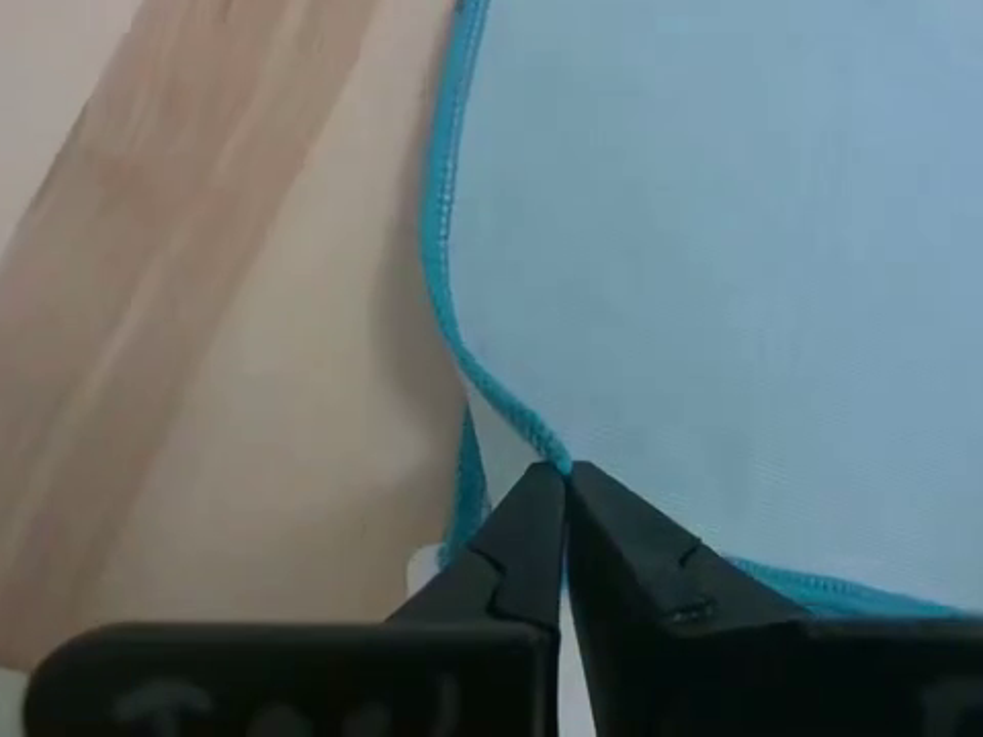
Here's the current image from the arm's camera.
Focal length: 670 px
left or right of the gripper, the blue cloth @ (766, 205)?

right

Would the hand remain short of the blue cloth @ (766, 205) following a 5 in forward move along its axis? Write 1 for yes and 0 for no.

0

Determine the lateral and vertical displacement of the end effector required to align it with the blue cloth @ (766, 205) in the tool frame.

2.3 in to the right, 1.4 in up

